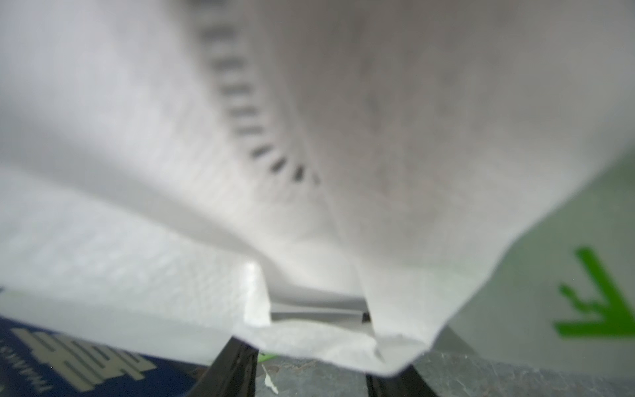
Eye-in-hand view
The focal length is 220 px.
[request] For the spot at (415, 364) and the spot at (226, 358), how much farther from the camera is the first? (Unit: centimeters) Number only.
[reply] 11.6
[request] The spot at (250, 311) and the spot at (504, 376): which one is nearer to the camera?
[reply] spot at (250, 311)
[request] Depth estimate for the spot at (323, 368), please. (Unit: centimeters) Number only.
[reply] 18.9
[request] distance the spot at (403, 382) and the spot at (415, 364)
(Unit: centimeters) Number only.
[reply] 16.1
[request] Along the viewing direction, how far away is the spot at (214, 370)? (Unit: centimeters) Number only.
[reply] 6.4
